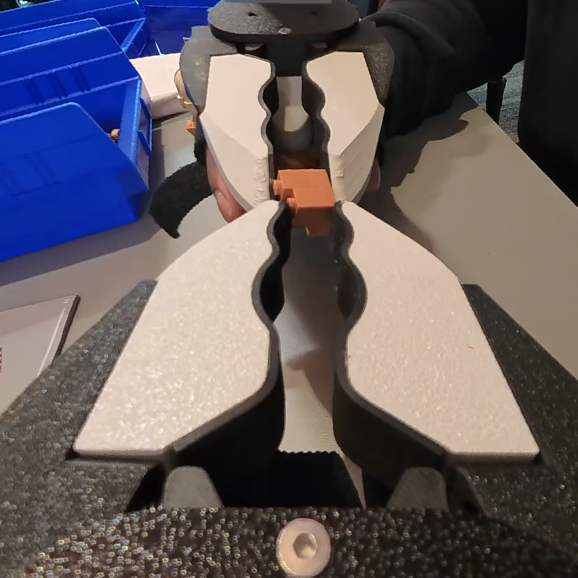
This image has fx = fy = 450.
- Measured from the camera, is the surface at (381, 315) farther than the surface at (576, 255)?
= no
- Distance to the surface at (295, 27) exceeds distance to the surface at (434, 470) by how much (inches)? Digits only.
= 5.1
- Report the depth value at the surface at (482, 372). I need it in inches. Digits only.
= 2.9
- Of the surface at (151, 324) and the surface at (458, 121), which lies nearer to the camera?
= surface at (151, 324)
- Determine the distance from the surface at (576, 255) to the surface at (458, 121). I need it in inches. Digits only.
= 6.9
